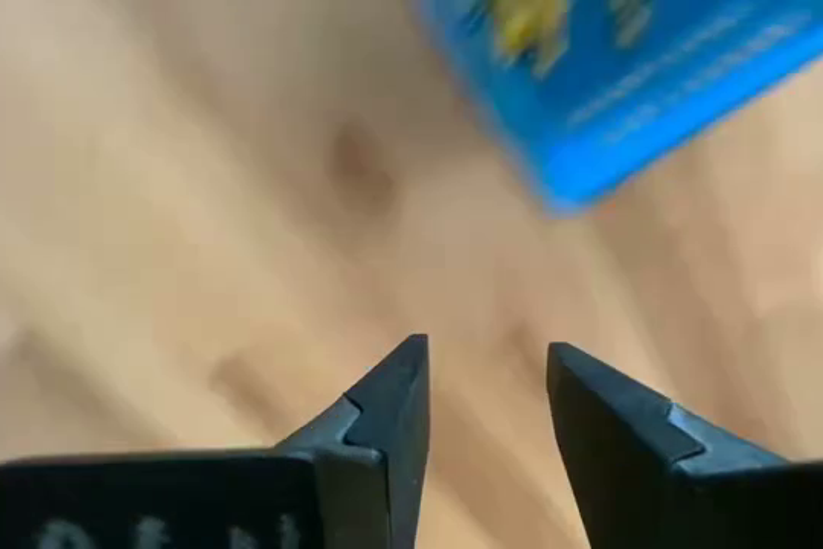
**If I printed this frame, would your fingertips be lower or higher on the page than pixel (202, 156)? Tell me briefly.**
The fingertips are lower in the frame.

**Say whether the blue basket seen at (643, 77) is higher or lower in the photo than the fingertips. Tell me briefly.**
The blue basket seen at (643, 77) is higher in the photo.

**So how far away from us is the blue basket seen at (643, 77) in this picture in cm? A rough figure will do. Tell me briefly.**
17 cm.

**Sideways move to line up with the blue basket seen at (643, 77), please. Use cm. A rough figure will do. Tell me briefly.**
6 cm right, approximately.

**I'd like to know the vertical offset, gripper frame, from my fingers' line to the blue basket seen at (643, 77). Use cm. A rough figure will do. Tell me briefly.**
Nudge it 6 cm up.

